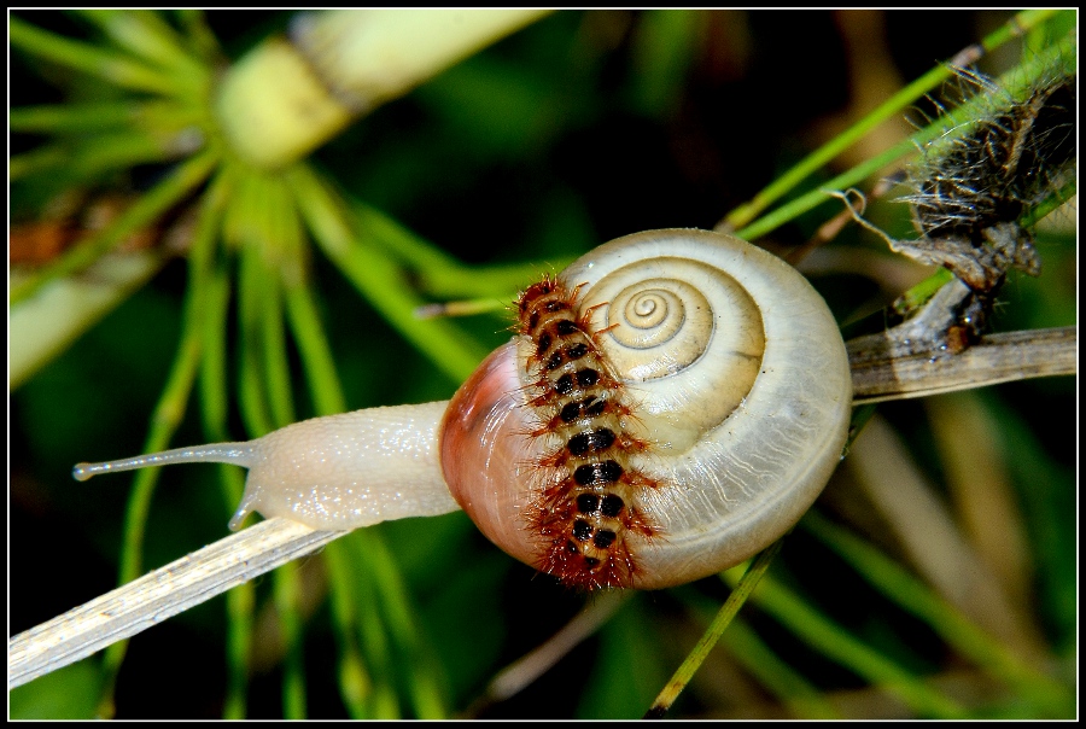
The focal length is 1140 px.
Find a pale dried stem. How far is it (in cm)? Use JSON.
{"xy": [297, 537], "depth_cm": 3.9}
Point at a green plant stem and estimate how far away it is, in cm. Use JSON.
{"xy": [149, 478], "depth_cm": 4.1}
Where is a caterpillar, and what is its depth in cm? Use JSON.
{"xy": [582, 445], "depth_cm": 3.4}
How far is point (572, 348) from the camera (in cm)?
3.5
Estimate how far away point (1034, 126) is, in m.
0.03
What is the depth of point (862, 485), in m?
0.06
